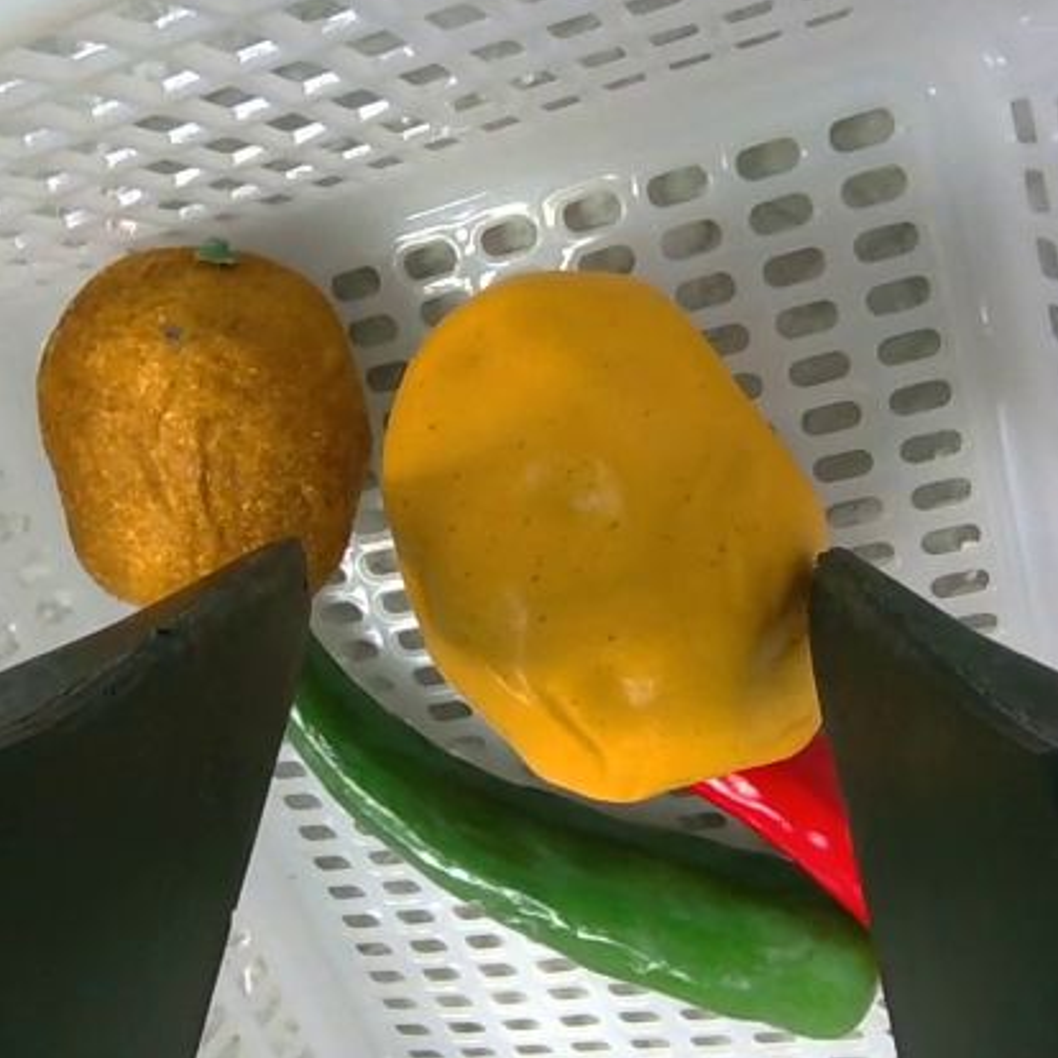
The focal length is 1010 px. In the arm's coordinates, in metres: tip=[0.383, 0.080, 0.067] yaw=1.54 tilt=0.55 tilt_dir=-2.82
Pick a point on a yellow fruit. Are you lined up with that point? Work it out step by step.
Yellow fruit: at (609, 527)
Spot straight below the gripper: (551, 569)
Error right in the picture ~ 0.012 m
Error up in the picture ~ 0.013 m
Picture right, in the arm's axes = (cos(yaw), sin(yaw)) = (cos(1.54), sin(1.54)) = (0.031, 1.000)
Picture up, in the arm's axes = (-sin(yaw), cos(yaw)) = (-1.000, 0.031)
Move = error right * picture right + error up * picture up = 0.012 * (0.031, 1.000) + 0.013 * (-1.000, 0.031) = (-0.013, 0.012) m
Target = tip + move = (0.383, 0.080) + (-0.013, 0.012) = (0.370, 0.092) m
Distance to move = sqrt((-0.013)**2 + 0.012**2) = 0.018 m
Lined up (within 0.02 m)? 0.018 < 0.02, so yes
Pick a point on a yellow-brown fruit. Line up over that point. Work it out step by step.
Yellow-brown fruit: at (205, 435)
Spot straight below the gripper: (551, 569)
Error right in the picture ~ -0.057 m
Error up in the picture ~ 0.014 m
Picture right, in the arm's axes = (cos(yaw), sin(yaw)) = (cos(1.54), sin(1.54)) = (0.031, 1.000)
Picture up, in the arm's axes = (-sin(yaw), cos(yaw)) = (-1.000, 0.031)
Move = error right * picture right + error up * picture up = -0.057 * (0.031, 1.000) + 0.014 * (-1.000, 0.031) = (-0.016, -0.057) m
Target = tip + move = (0.383, 0.080) + (-0.016, -0.057) = (0.367, 0.023) m
Distance to move = sqrt((-0.016)**2 + (-0.057)**2) = 0.059 m
Lined up before the move (within 0.02 m)? 0.059 >= 0.02, so no
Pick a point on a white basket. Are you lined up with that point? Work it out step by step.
White basket: at (990, 136)
Spot straight below the gripper: (551, 569)
Error right in the picture ~ 0.060 m
Error up in the picture ~ 0.060 m
Picture right, in the arm's axes = (cos(yaw), sin(yaw)) = (cos(1.54), sin(1.54)) = (0.031, 1.000)
Picture up, in the arm's axes = (-sin(yaw), cos(yaw)) = (-1.000, 0.031)
Move = error right * picture right + error up * picture up = 0.060 * (0.031, 1.000) + 0.060 * (-1.000, 0.031) = (-0.058, 0.062) m
Target = tip + move = (0.383, 0.080) + (-0.058, 0.062) = (0.325, 0.142) m
Distance to move = sqrt((-0.058)**2 + 0.062**2) = 0.085 m
Lined up (within 0.02 m)? 0.085 >= 0.02, so no
